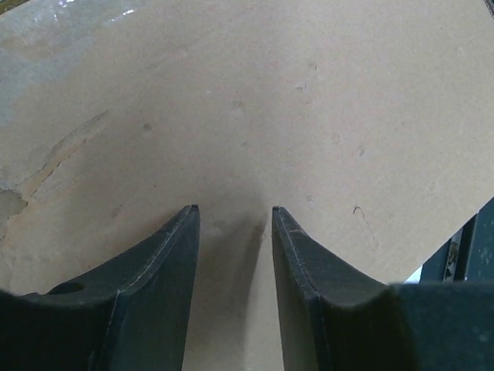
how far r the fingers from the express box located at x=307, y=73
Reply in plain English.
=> Distance is 6.9 cm.
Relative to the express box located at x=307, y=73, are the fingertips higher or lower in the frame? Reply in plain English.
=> In the frame, the fingertips appear lower than the express box located at x=307, y=73.
